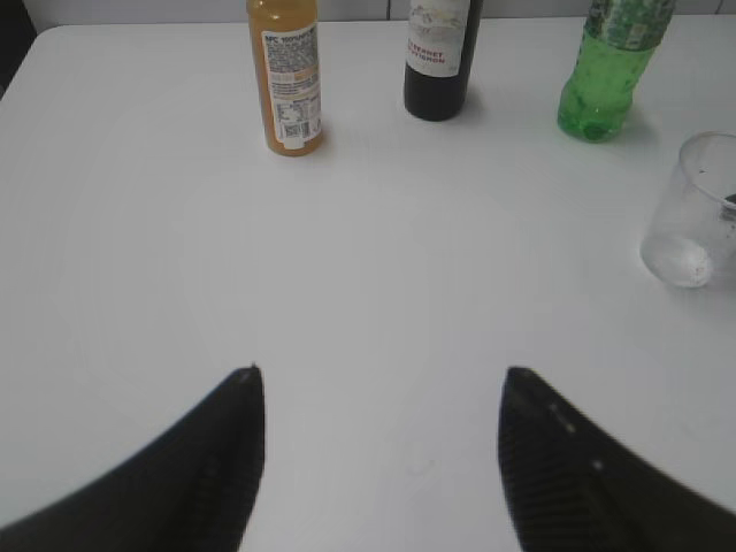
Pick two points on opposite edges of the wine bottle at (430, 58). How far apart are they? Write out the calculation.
Real span ≈ 5.8 cm
Edges: (406, 57), (471, 61)
Span in the image = √((471 − 406)² + (61 − 57)²) = 65 px
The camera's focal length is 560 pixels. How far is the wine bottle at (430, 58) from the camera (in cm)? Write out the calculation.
Depth = focal length × real span / span in the image = 560 × 5.8 / 65 = 50.0 cm
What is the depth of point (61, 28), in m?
0.630
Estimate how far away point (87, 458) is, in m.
0.334
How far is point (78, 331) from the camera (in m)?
0.387
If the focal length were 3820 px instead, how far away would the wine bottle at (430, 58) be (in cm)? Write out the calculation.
Depth = focal length × real span / span in the image = 3820 × 5.8 / 65 = 340.9 cm
